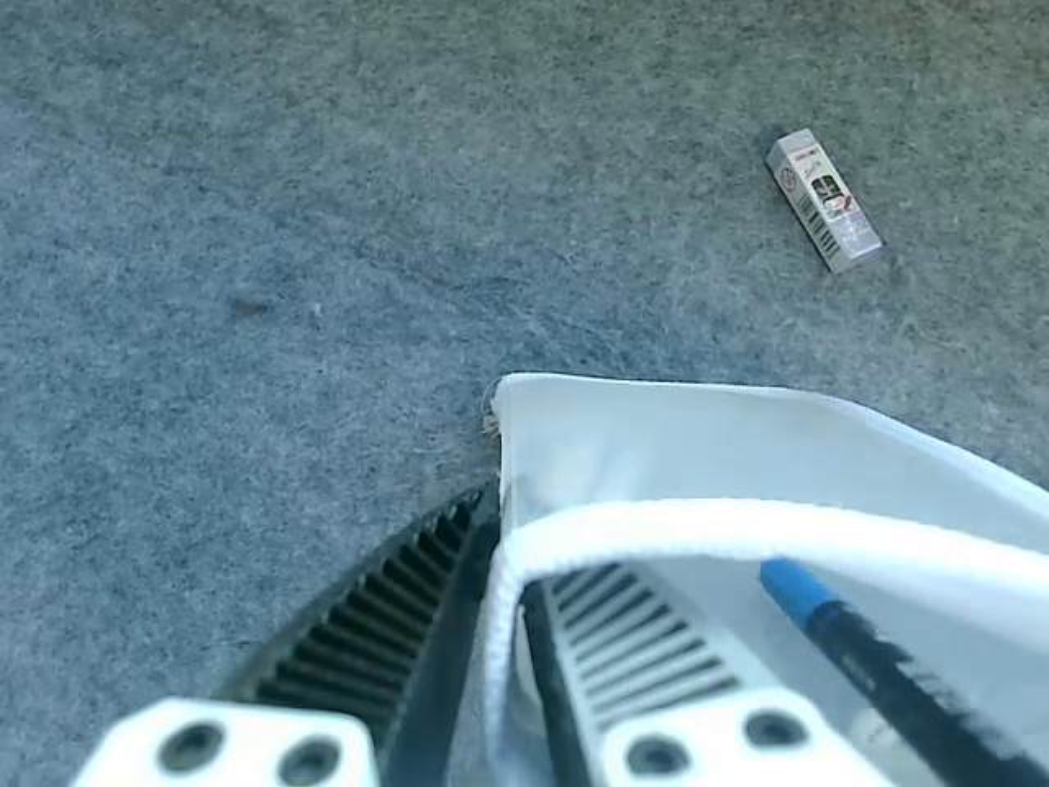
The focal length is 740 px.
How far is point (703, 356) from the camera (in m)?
0.291
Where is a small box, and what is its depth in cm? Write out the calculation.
Pixel: (836, 222)
Edge pixels: (783, 138), (859, 261)
Size in the image = √((859 − 783)² + (261 − 138)²) = 145 px
True size ≈ 5.9 cm
Depth = focal length × true size / size in the image = 740 × 5.9 / 145 = 30.1 cm
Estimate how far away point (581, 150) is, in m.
0.317
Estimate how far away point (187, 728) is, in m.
0.073
